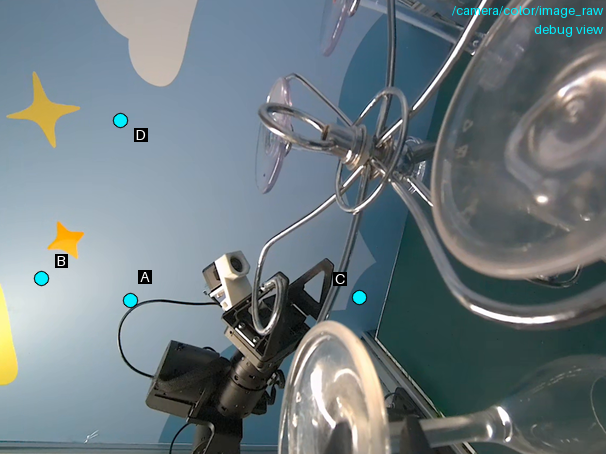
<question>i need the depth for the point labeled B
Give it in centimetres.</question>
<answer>74.2 centimeters.</answer>
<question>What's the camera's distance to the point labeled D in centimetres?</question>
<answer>73.0 centimeters.</answer>
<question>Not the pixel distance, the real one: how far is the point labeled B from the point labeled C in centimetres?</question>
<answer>61.0 centimeters.</answer>
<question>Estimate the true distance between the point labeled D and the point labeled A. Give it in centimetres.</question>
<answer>31.8 centimeters.</answer>
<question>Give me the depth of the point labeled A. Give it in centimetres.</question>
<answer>77.2 centimeters.</answer>
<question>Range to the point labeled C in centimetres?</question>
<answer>85.4 centimeters.</answer>
